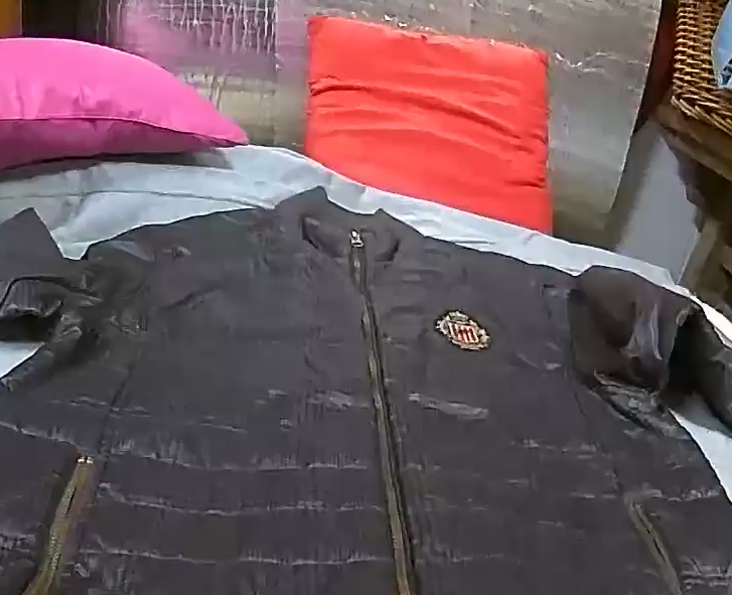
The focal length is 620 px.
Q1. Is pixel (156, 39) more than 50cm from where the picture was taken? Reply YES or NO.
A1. YES

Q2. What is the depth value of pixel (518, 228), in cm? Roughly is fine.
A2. 82cm

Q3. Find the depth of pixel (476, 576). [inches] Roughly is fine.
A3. 10in

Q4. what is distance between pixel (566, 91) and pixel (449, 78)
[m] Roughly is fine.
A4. 0.22m

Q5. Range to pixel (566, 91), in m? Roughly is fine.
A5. 0.98m

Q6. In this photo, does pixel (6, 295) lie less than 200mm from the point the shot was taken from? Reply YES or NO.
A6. NO

